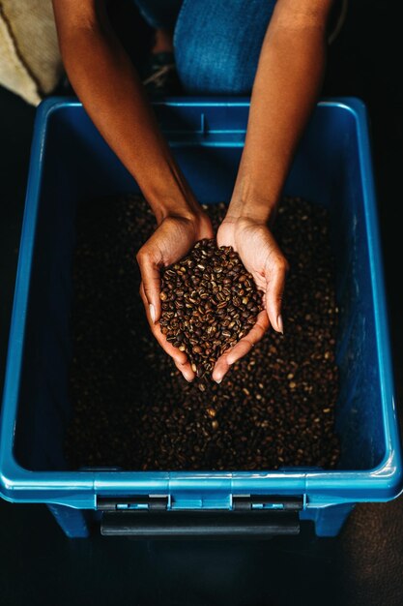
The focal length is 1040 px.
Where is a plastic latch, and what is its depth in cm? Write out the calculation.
Position in the image: (133, 502)
Edge pixels: (97, 503), (168, 501)
Apparent span = sqrt((168 - 97)^2 + (503 - 501)^2) = 71 px
True span: about 7.3 cm
Distance = focal length * true span / apparent span = 1040 * 7.3 / 71 = 106.9 cm
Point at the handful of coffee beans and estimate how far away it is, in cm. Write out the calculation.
Position in the image: (208, 303)
Edge pixels: (197, 376), (215, 241)
Apparent span = sqrt((215 - 197)^2 + (376 - 241)^2) = 136 px
True span: about 14.8 cm
Distance = focal length * true span / apparent span = 1040 * 14.8 / 136 = 113.2 cm
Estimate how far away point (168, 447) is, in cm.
121.2
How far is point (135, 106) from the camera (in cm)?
118.7
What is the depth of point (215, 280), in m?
1.141
